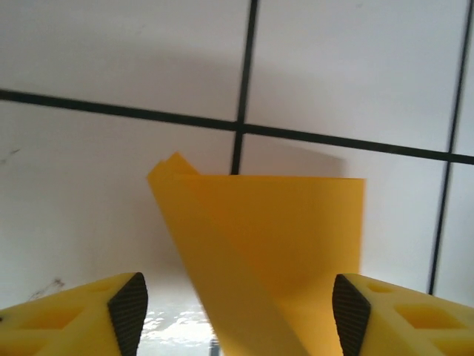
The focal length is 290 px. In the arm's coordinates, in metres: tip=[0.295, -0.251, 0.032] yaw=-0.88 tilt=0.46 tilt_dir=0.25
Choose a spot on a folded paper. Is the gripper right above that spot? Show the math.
Folded paper: pixel (281, 237)
Going straight down, the gripper lands at: (226, 261)
Gap right in the picture ~ 0.023 m
Gap up in the picture ~ 0.009 m
Picture right, in the arm's axes = (cos(yaw), sin(yaw)) = (cos(-0.88), sin(-0.88)) = (0.637, -0.771)
Picture up, in the arm's axes = (-sin(yaw), cos(yaw)) = (0.771, 0.637)
Move = gap right * picture right + gap up * picture up = 0.023 * (0.637, -0.771) + 0.009 * (0.771, 0.637) = (0.022, -0.012) m
Goal = tip + move = (0.295, -0.251) + (0.022, -0.012) = (0.317, -0.263) m
Distance to move = sqrt(0.022**2 + (-0.012)**2) = 0.025 m
Lined up (within 0.02 m)? 0.025 >= 0.02, so no
